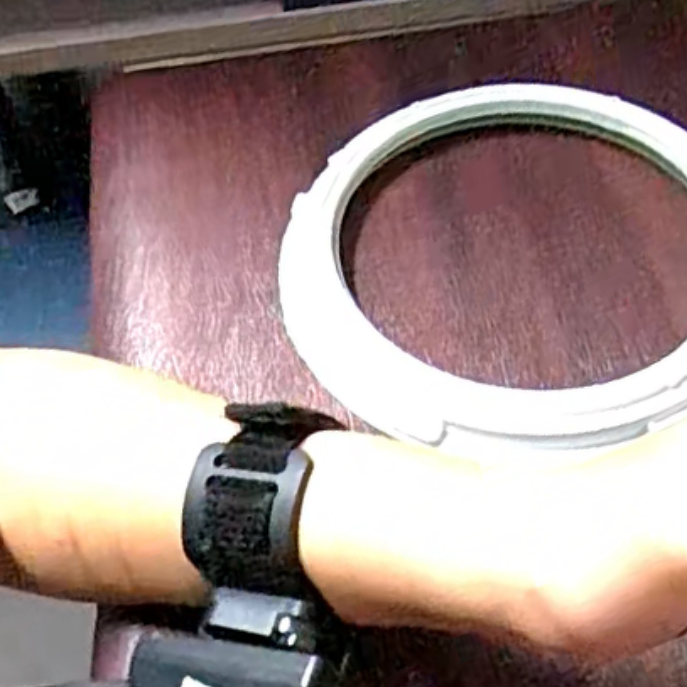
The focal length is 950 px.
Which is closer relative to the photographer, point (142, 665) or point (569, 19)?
point (142, 665)

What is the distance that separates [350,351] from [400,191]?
9.9 centimetres

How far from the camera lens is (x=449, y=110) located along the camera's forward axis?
44.7 cm

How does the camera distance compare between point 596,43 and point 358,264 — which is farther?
point 596,43

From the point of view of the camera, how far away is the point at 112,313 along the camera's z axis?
0.413 metres

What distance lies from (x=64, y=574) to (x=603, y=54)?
443 mm

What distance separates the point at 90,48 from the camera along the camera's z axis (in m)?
0.503

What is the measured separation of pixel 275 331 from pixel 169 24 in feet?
0.651

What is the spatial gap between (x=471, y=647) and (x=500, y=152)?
0.797ft

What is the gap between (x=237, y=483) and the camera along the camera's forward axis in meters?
0.257

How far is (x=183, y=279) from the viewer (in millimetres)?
414

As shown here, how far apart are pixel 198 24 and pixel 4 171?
17.3cm

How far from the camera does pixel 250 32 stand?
514mm

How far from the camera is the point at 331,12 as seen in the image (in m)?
0.512

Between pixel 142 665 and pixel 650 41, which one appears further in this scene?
pixel 650 41

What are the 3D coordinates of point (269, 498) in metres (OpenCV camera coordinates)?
(-0.020, 0.041, 0.251)

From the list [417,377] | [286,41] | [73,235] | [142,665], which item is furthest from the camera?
[73,235]

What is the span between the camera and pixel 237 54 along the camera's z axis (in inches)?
20.45

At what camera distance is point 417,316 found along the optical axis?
40.0cm

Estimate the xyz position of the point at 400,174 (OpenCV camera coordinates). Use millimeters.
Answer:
(27, -79, 445)

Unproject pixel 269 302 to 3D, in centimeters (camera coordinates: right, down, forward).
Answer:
(-3.1, -1.7, 40.4)

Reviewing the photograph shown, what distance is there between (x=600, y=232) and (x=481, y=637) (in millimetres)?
197

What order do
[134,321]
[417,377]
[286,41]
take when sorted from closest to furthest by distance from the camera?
[417,377] < [134,321] < [286,41]
